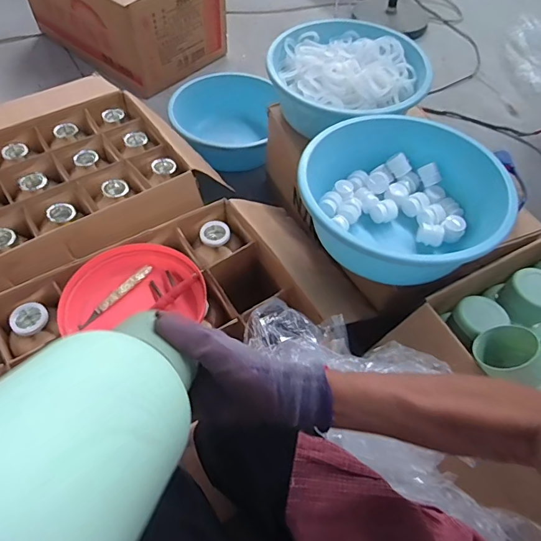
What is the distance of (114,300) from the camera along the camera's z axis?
2.415 feet

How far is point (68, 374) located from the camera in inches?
9.39

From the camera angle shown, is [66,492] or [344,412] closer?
[66,492]

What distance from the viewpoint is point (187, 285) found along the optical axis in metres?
0.74

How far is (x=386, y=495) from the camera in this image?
419 mm

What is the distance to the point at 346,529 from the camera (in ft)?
1.33

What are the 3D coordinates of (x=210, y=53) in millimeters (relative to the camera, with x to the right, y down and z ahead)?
(-219, -792, 1583)

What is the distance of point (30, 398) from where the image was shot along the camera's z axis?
21.6 cm

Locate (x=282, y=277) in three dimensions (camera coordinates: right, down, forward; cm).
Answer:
(2.3, 1.3, 80.8)

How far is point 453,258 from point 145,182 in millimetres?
637

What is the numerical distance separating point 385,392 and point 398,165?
0.63m

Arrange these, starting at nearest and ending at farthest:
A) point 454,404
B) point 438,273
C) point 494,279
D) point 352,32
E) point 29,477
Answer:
1. point 29,477
2. point 454,404
3. point 438,273
4. point 494,279
5. point 352,32

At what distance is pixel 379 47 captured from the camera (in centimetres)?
100.6

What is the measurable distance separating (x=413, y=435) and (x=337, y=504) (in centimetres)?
10.6

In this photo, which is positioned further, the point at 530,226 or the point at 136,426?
the point at 530,226

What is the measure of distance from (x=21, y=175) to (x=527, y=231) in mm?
1064

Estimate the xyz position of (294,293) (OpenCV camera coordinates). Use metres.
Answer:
(0.044, 0.043, 0.796)

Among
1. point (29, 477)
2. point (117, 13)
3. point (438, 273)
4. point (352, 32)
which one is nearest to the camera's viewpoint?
point (29, 477)

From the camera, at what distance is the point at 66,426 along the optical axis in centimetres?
21.8

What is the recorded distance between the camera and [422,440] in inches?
14.84

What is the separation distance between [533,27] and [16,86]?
75.48 inches

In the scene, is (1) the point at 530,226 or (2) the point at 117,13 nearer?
(1) the point at 530,226

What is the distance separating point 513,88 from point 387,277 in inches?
49.23
